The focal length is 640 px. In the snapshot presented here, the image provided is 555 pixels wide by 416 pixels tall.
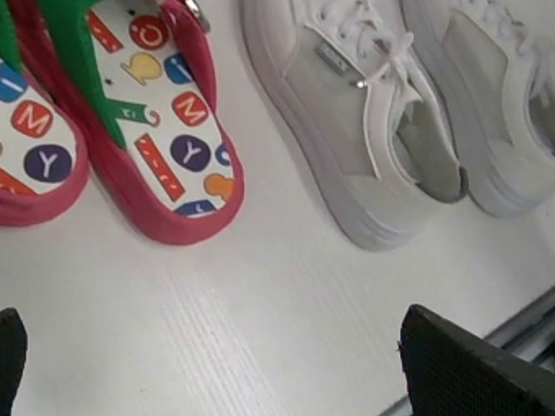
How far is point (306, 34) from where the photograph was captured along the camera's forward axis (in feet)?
1.485

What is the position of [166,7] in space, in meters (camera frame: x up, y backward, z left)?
(0.115, -0.367, 0.064)

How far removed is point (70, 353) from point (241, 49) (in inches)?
10.01

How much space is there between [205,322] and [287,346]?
6.2cm

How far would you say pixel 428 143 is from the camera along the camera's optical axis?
1.522 ft

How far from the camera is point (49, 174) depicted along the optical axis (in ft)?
1.167

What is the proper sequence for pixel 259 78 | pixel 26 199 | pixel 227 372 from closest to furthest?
pixel 26 199 < pixel 227 372 < pixel 259 78

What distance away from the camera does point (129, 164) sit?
15.03 inches

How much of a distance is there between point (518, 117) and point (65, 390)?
0.375 metres

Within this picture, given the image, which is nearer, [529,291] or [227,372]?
[227,372]

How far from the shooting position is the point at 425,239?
1.688 ft

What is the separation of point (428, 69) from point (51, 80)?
1.056 ft

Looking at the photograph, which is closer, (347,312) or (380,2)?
(347,312)

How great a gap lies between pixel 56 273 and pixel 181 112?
0.128 metres

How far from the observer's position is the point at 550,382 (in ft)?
0.327

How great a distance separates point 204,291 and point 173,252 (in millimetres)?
33

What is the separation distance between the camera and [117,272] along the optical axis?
396 mm

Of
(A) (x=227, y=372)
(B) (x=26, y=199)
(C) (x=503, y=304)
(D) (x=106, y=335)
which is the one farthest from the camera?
(C) (x=503, y=304)

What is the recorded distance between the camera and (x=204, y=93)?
0.412 meters

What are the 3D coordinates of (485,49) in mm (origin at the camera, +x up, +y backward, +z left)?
(122, -516, -160)

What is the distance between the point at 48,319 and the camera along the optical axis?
1.211ft

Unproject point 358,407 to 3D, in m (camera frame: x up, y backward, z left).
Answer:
(-0.142, -0.450, -0.057)
